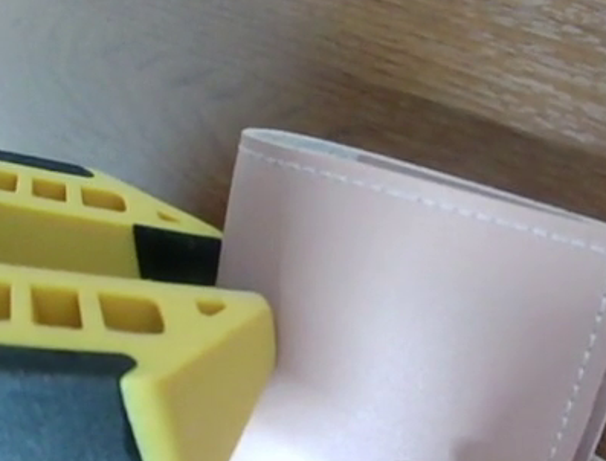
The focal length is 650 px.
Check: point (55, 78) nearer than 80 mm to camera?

nope

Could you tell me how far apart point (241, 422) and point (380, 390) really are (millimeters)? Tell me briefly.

About 24 mm, straight-line.

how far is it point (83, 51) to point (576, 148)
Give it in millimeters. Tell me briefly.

Somewhere around 127 mm.

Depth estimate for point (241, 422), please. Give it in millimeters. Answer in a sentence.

The depth is 101 mm.

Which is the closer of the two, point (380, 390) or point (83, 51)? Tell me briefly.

Point (380, 390).

